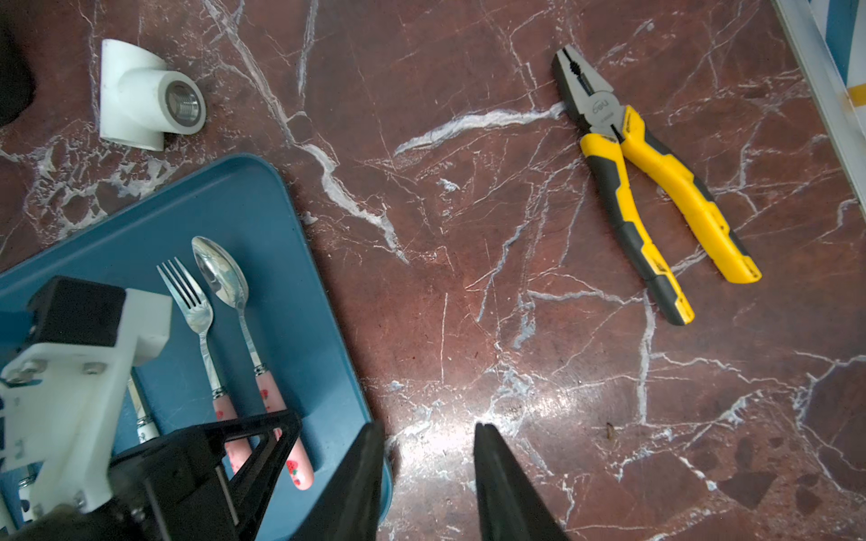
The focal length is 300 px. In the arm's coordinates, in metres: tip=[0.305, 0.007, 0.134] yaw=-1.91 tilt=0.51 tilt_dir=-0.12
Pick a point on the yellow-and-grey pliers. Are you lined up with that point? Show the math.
Yellow-and-grey pliers: pixel (618, 136)
Spot straight below the gripper: (448, 348)
Gap right in the picture ≈ 0.106 m
Gap up in the picture ≈ 0.130 m
Picture right, in the arm's axes = (cos(yaw), sin(yaw)) = (cos(-1.91), sin(-1.91)) = (-0.333, -0.943)
Picture up, in the arm's axes = (-sin(yaw), cos(yaw)) = (0.943, -0.333)
Move = gap right × picture right + gap up × picture up = 0.106 × (-0.333, -0.943) + 0.130 × (0.943, -0.333) = (0.087, -0.143) m
New position = tip + move = (0.305, 0.007) + (0.087, -0.143) = (0.392, -0.136) m
Length of the move = √(0.087² + (-0.143)²) = 0.167 m
Lined up (within 0.02 m)? 0.167 ≥ 0.02, so no
